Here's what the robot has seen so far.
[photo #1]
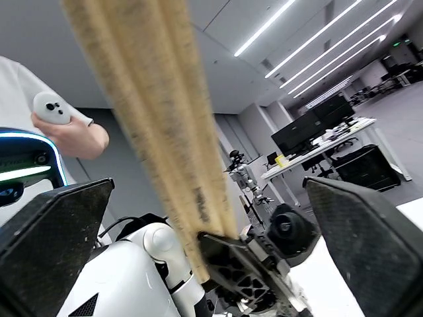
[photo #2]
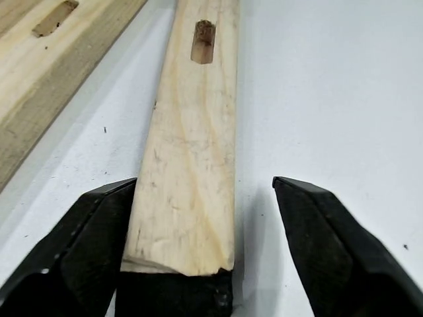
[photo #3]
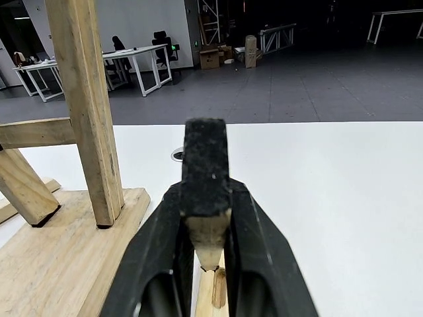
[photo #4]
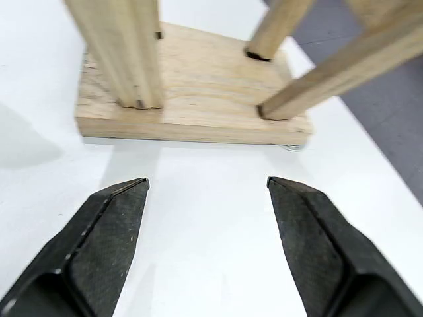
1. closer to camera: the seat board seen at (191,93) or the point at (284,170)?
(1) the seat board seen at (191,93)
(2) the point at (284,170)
(1)
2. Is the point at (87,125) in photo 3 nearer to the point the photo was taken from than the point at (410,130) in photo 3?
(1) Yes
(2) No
(1)
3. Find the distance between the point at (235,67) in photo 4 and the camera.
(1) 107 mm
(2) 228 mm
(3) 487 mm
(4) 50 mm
(2)
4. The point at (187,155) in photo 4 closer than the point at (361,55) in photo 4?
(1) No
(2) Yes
(1)
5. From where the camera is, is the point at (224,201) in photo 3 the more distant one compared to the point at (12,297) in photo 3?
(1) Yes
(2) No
(2)
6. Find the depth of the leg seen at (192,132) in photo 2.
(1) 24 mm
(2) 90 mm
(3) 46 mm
(2)
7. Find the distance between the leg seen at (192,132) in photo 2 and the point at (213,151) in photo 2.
13 mm
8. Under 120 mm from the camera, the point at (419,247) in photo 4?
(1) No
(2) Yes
(1)
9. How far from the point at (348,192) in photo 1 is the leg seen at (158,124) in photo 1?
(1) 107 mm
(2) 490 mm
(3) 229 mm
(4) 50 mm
(1)
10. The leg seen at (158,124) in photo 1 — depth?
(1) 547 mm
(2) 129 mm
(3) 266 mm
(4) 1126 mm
(2)
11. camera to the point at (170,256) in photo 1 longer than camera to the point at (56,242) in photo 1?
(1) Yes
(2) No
(1)
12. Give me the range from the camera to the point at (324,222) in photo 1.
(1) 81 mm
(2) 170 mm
(1)
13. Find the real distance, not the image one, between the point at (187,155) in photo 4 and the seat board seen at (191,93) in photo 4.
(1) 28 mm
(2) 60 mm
(2)
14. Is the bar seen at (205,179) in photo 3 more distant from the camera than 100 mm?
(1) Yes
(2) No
(2)
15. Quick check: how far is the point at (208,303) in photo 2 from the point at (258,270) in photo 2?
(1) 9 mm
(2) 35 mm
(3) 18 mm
(2)
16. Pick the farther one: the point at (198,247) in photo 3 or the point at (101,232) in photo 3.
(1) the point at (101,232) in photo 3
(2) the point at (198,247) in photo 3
(1)
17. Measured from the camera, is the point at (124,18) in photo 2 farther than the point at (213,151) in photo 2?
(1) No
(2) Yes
(2)
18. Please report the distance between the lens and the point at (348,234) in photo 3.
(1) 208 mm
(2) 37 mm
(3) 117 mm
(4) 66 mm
(1)
